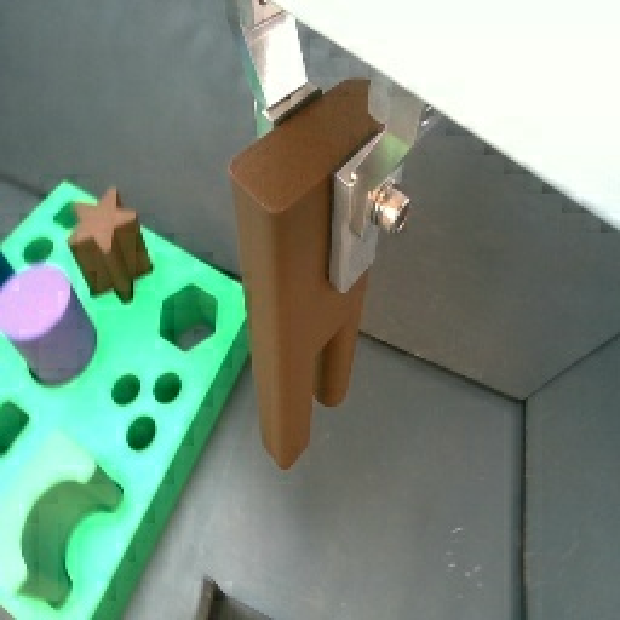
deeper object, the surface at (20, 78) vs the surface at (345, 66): the surface at (20, 78)
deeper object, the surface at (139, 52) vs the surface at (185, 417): the surface at (139, 52)
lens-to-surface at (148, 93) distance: 15.4 inches
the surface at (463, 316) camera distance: 14.2 inches
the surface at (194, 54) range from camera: 14.7 inches
